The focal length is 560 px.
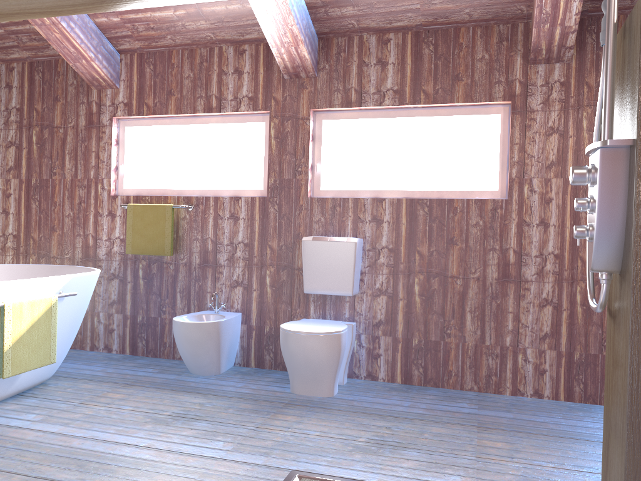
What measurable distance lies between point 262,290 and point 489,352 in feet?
4.96

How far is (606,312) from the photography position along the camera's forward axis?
315cm

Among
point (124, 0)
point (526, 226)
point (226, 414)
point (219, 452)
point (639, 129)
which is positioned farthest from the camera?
point (526, 226)

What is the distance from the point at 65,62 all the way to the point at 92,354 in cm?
221

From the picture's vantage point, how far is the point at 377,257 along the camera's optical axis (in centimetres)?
353

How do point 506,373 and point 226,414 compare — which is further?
point 506,373

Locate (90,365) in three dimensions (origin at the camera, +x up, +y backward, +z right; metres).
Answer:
(-0.84, -3.72, -1.54)

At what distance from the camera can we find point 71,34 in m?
3.63

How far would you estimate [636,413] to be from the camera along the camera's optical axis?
1243 mm

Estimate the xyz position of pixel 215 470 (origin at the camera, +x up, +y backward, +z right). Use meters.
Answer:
(-0.89, -2.14, -0.41)

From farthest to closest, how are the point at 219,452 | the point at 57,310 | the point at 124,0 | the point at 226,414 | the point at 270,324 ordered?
1. the point at 270,324
2. the point at 57,310
3. the point at 226,414
4. the point at 124,0
5. the point at 219,452

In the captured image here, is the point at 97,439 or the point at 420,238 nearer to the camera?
the point at 97,439

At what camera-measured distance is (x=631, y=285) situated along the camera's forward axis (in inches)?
49.1

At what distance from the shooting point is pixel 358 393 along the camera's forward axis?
326 centimetres

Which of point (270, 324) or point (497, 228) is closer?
point (497, 228)

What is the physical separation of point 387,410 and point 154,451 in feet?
4.02

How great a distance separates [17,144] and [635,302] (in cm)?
450

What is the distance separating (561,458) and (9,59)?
464cm

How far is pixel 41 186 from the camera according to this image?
14.1ft

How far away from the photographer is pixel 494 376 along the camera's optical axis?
332 cm

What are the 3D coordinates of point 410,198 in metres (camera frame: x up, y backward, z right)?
(0.26, -3.47, 0.56)

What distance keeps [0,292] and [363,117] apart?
2.30m

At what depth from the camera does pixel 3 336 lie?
258 centimetres
